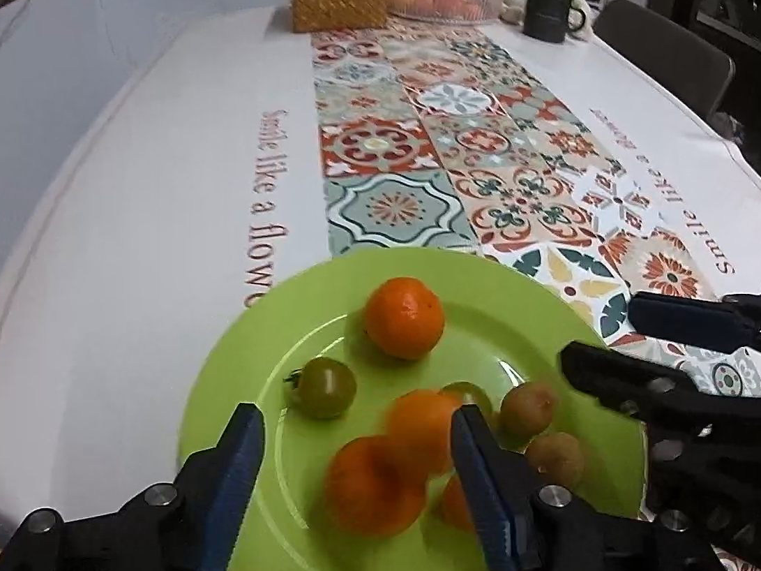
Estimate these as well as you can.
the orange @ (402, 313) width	3.9 cm
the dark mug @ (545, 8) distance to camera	56.1 cm
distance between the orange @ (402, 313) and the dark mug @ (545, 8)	70.3 cm
